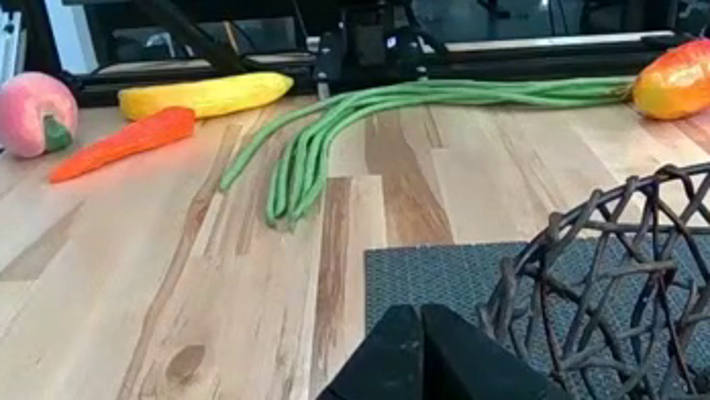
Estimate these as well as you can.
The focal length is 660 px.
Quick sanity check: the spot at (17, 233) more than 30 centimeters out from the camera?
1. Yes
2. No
1.
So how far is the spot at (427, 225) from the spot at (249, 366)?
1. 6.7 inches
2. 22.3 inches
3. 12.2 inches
1.
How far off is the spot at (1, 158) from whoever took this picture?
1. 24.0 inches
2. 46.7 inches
1.
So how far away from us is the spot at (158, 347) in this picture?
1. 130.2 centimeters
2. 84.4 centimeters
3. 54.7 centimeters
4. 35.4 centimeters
4.
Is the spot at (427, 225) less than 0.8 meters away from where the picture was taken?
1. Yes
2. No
1.
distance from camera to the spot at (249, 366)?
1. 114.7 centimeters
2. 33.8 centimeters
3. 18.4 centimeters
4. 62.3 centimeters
2.
